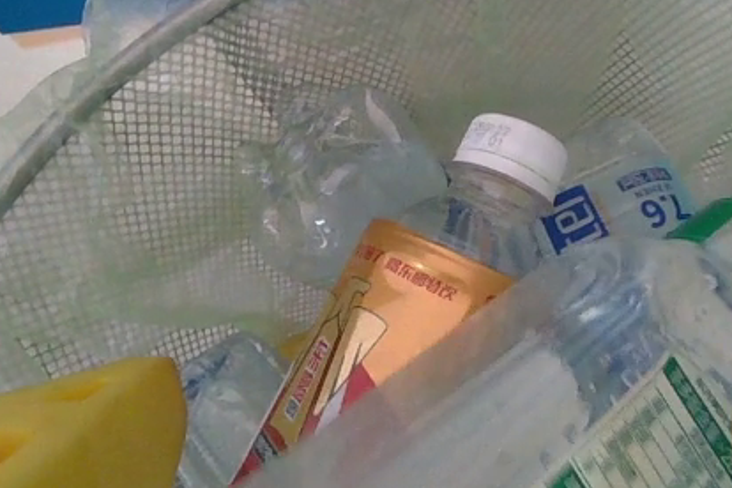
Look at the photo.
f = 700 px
Along whichever side is longest, how long is the white cap at <508, 145>?
A: 2.8 centimeters
B: 1.6 centimeters
C: 0.9 centimeters
D: 5.1 centimeters
Answer: A
Could you estimate how far the white cap at <508, 145> is from the camera?
A: 18.8 centimeters
B: 5.9 centimeters
C: 10.6 centimeters
Answer: A
Judging from the image, how far is the white cap at <508, 145> from the bottle at <421, 269>?
A: 1.8 centimeters
B: 2.8 centimeters
C: 4.3 centimeters
D: 1.2 centimeters
Answer: C
